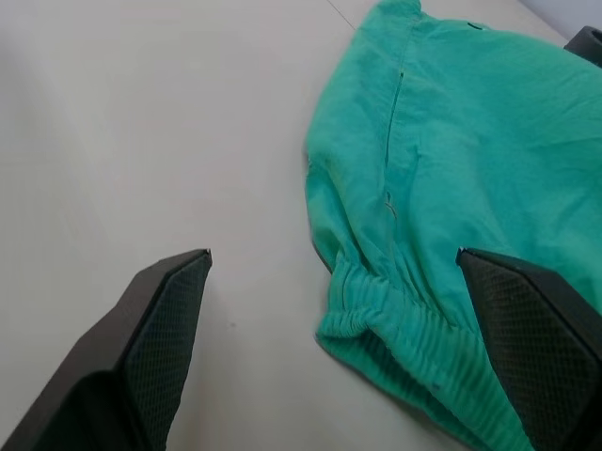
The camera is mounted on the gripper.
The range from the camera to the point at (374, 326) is 0.111 m.
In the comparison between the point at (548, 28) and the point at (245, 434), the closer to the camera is the point at (245, 434).
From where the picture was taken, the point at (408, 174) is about 0.167 m away.
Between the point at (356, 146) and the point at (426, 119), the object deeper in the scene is the point at (426, 119).
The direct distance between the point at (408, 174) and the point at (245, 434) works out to 0.123 m.
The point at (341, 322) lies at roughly 0.115 m from the camera.
